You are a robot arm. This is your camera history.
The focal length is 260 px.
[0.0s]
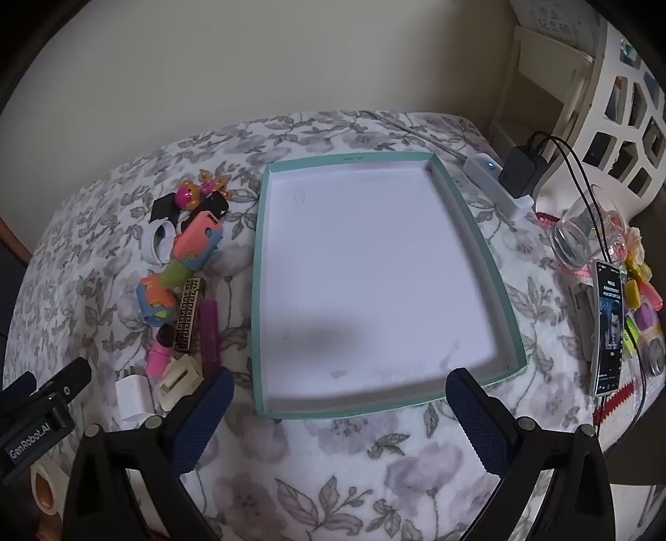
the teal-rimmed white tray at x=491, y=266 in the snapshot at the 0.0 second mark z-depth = 22.7 cm
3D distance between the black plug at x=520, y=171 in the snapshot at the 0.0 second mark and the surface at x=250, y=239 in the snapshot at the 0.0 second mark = 34.8 cm
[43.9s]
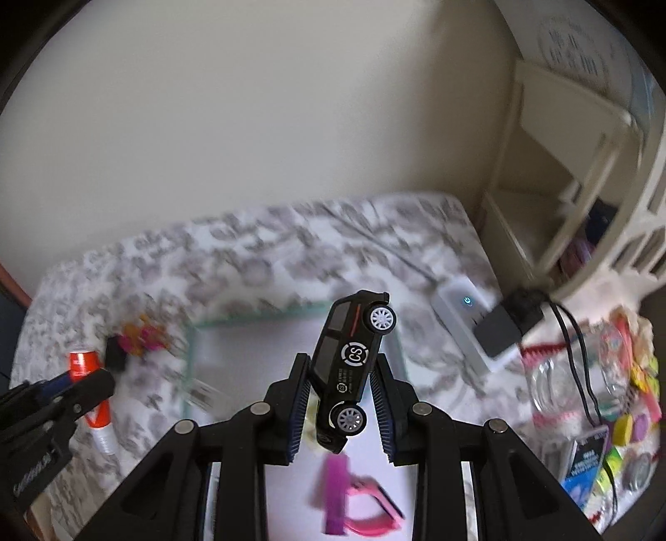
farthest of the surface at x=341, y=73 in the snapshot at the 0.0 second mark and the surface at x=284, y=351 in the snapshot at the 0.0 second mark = The surface at x=341, y=73 in the snapshot at the 0.0 second mark
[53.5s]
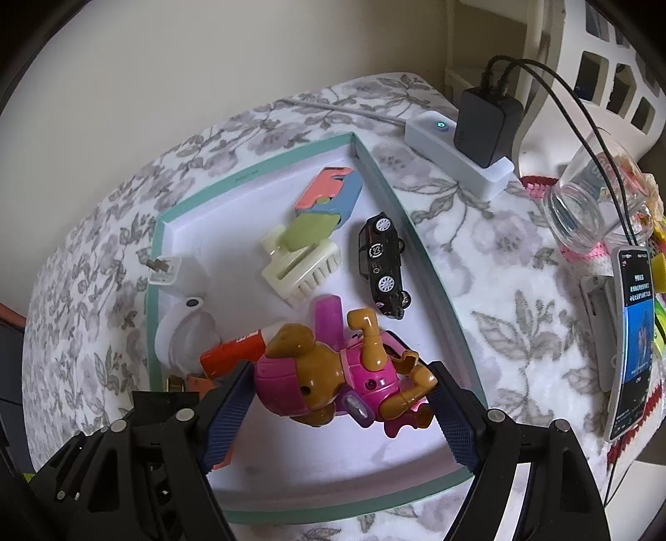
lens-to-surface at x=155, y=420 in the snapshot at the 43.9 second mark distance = 23.4 cm
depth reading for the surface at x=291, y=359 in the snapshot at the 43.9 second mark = 27.1 cm
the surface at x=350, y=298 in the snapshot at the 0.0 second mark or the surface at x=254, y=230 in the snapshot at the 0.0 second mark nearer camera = The surface at x=350, y=298 in the snapshot at the 0.0 second mark
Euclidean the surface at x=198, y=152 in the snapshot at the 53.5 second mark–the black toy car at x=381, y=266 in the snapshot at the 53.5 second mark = 35.4 cm
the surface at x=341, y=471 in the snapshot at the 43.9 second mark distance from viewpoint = 19.1 cm
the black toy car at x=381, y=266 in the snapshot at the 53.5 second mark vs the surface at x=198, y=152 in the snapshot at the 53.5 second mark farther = The surface at x=198, y=152 in the snapshot at the 53.5 second mark
